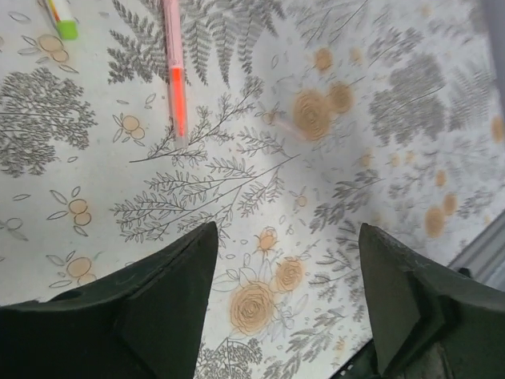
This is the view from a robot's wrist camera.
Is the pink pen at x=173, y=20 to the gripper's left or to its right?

left

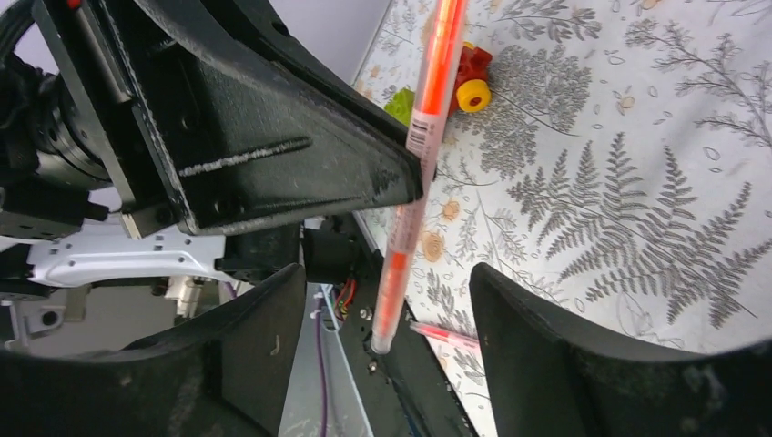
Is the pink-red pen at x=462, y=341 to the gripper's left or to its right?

right

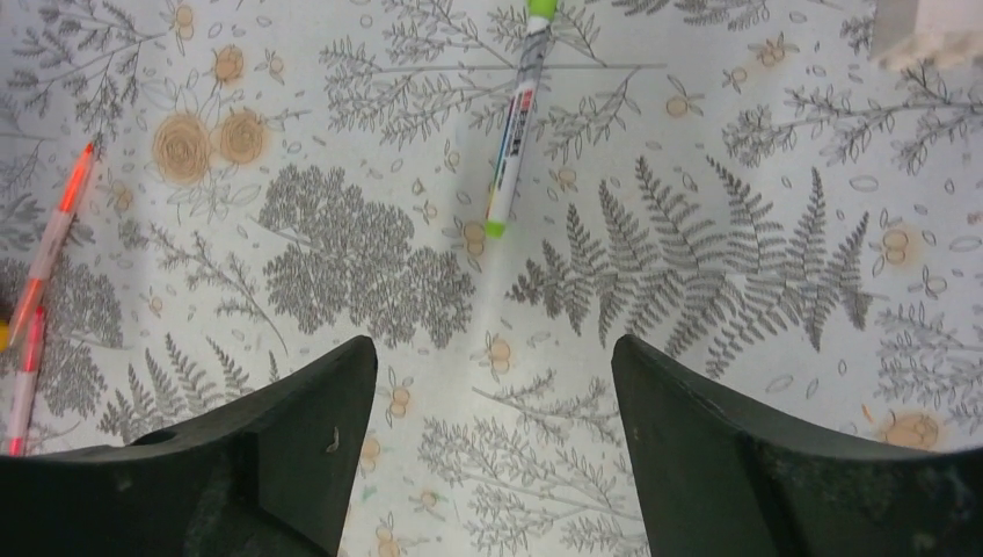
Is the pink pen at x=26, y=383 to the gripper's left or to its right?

left

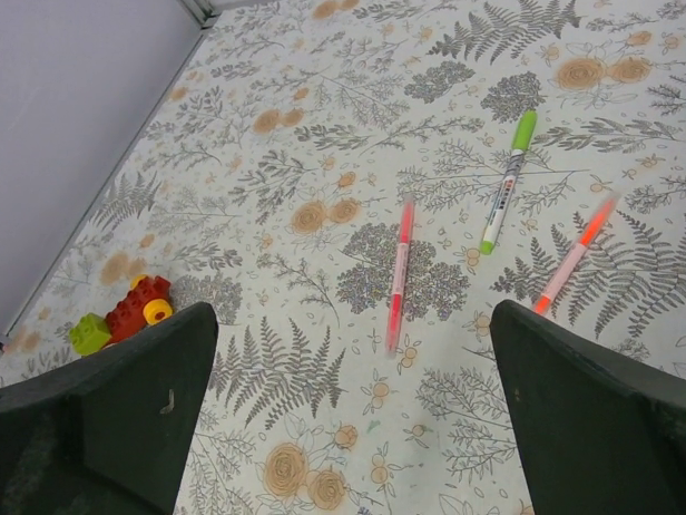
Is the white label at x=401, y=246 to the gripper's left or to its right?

right

